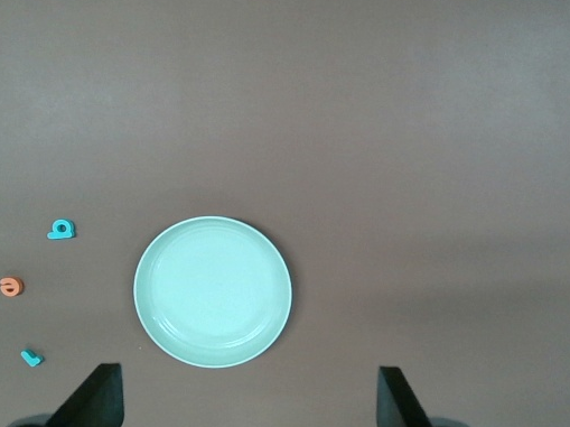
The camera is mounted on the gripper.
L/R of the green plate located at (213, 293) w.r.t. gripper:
left
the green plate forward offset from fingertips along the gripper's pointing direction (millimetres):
397
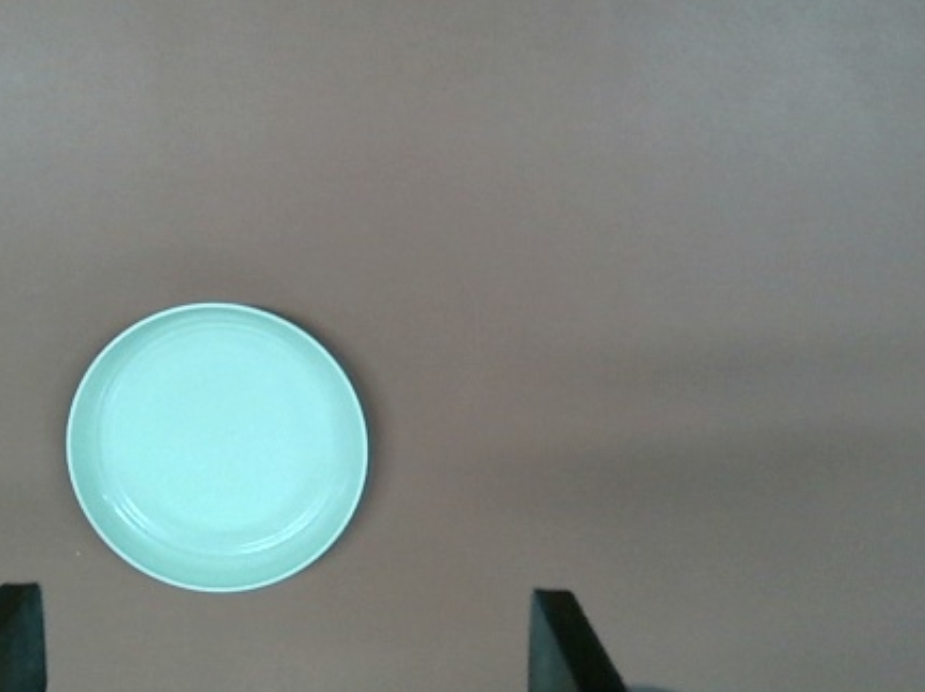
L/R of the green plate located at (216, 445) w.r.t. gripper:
left
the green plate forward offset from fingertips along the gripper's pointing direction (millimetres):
397
